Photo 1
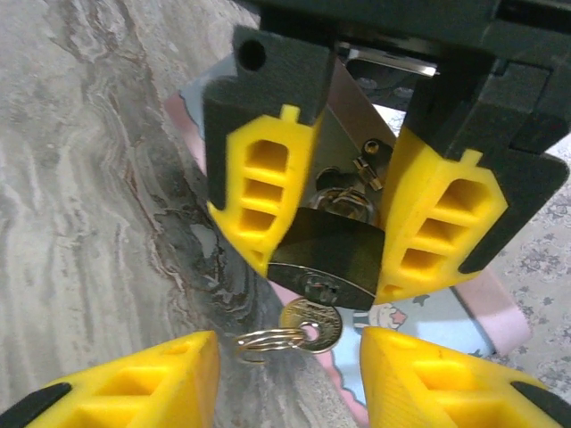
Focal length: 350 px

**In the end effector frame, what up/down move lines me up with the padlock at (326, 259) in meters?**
Up by 0.020 m.

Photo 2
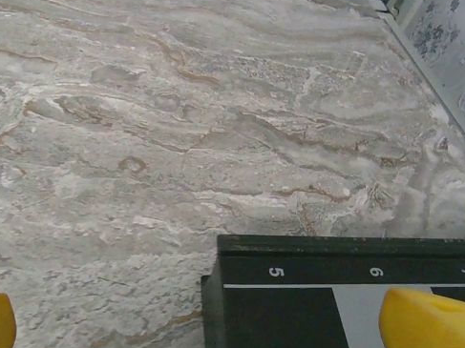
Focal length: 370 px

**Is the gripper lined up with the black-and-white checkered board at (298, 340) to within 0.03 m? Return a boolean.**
False

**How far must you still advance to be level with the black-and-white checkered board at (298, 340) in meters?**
0.016 m.

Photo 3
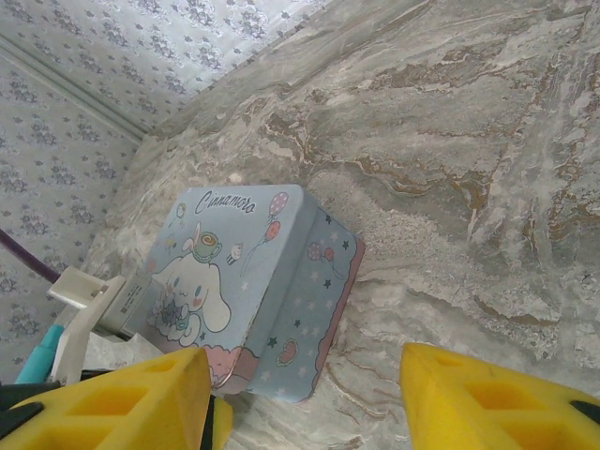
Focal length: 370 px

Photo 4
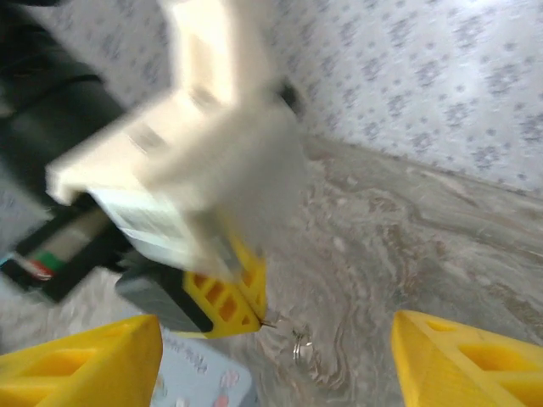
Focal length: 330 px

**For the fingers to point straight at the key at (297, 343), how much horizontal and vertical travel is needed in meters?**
Right by 0.026 m, down by 0.236 m.

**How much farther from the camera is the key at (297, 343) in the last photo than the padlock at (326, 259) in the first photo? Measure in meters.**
0.280 m.

